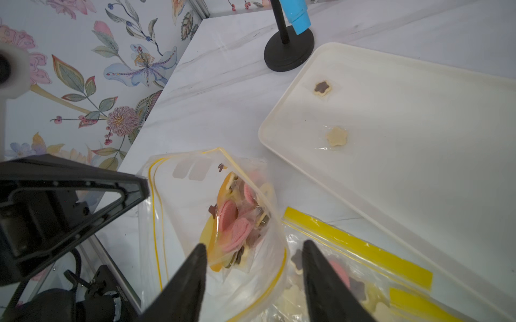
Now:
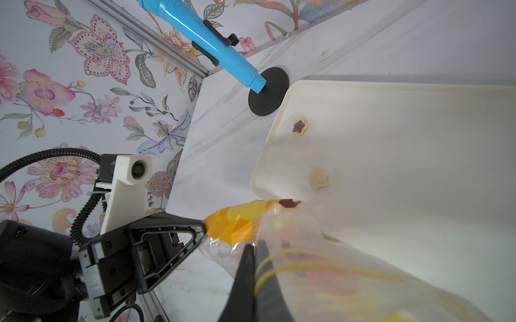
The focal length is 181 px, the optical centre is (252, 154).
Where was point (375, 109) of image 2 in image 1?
[404, 84]
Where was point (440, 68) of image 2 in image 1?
[466, 62]
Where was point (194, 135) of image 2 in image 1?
[182, 77]
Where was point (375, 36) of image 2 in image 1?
[411, 22]
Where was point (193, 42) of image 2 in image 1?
out of view
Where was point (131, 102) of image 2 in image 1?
[110, 6]
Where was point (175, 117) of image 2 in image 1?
[160, 51]
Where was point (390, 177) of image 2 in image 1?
[411, 143]
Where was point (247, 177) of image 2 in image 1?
[250, 128]
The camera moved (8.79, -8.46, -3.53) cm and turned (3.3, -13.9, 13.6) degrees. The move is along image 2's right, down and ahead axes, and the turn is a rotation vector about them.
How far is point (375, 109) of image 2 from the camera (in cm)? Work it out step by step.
Same point in image 1: (404, 84)
Lens distortion: small
Corrected for the turn = (404, 84) rotated by (-3.3, 13.9, -13.6) degrees = (465, 31)
Shift in x = 465 - 375 = 90 px
Pixels from centre = 465 - 252 = 213 px
Depth = (focal length * move right - pixels from centre * move ahead) / shift = (181 * 8.79 - 213 * (-3.53)) / 90 = (1590.99 - (-751.89)) / 90 = 2342.88 / 90 = 26.0 cm
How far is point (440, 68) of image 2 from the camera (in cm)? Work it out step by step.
Same point in image 1: (466, 62)
Lens distortion: small, but non-square pixels can throw off triangulation
Depth by eye ~ 22.2 cm
